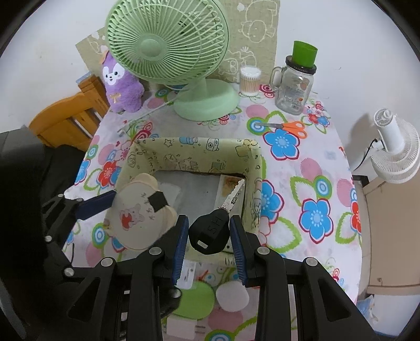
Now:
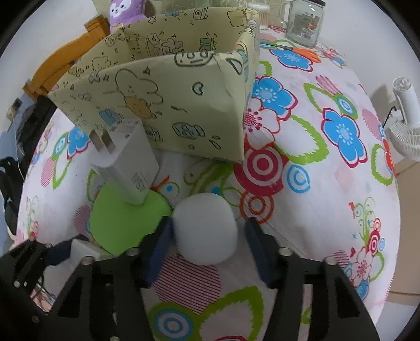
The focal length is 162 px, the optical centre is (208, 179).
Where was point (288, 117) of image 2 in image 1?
[276, 220]
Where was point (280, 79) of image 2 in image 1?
[272, 180]
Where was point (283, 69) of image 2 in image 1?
[275, 165]
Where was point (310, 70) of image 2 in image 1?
[297, 156]
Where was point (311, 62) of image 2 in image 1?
[299, 141]
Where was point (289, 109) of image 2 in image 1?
[277, 212]
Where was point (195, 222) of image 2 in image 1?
[229, 295]
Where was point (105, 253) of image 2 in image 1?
[177, 314]
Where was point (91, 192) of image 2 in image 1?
hidden
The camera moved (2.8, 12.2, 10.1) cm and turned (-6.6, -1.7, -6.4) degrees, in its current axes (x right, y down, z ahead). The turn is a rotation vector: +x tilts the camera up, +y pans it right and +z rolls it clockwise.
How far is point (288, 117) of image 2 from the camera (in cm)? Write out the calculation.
Match in image 1: (276, 220)
Lens distortion: too large to triangulate
Estimated depth ≈ 15.5 cm
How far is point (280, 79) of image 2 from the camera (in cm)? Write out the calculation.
Match in image 1: (272, 180)
Lens distortion: too large to triangulate
Estimated depth ≈ 17.7 cm
